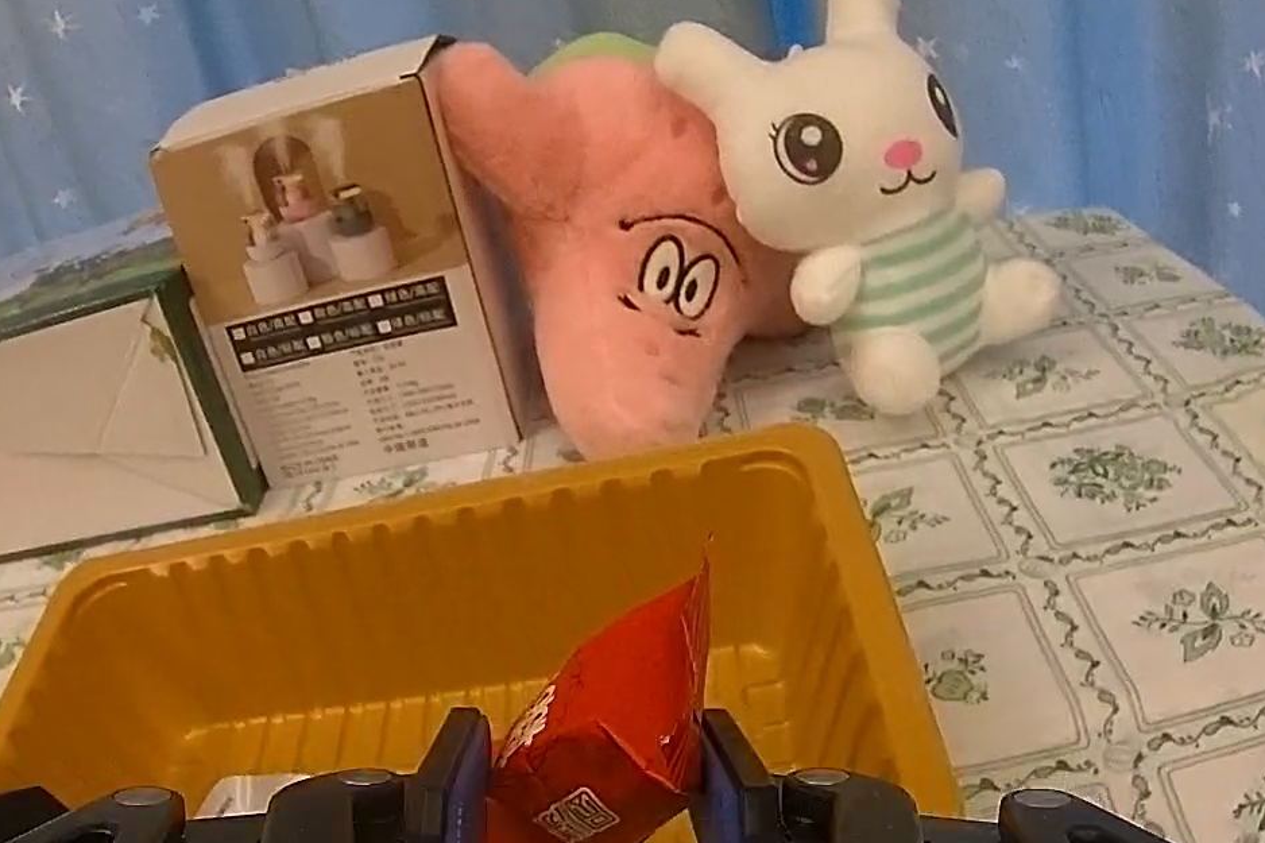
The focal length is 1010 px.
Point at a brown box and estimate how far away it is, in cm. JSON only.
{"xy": [355, 286], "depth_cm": 44.1}
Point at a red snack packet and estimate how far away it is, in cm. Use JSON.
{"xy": [602, 761], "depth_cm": 12.5}
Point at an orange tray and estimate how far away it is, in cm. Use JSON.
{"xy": [294, 645], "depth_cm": 33.4}
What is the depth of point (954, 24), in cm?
53.5
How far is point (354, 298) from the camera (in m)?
0.445
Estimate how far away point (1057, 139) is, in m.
0.568
